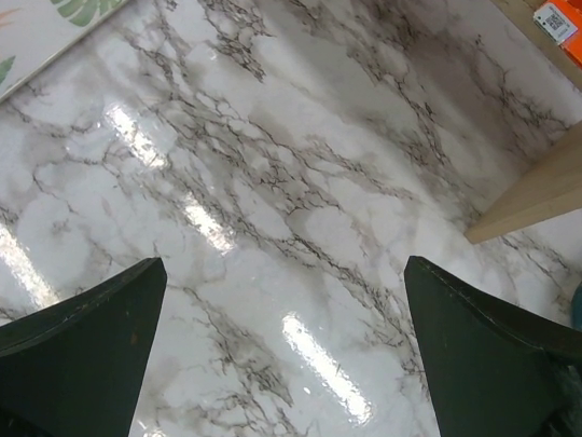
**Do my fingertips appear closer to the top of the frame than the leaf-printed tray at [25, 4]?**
No.

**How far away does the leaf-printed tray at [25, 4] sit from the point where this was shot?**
412 millimeters.

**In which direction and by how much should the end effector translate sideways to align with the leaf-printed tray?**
262 millimeters left.

